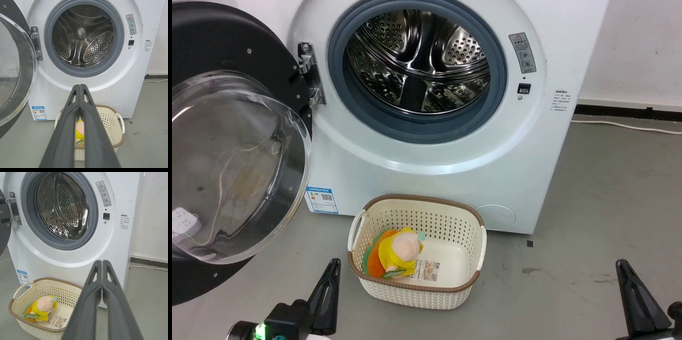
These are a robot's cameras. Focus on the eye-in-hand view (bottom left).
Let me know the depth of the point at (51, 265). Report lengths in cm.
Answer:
67.2 centimeters
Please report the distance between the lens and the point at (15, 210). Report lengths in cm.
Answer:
62.0 centimeters
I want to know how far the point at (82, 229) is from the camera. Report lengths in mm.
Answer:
928 millimeters
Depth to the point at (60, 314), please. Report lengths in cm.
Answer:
68.3 centimeters
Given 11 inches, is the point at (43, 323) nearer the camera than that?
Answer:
no
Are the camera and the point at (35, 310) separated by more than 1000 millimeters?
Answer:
no
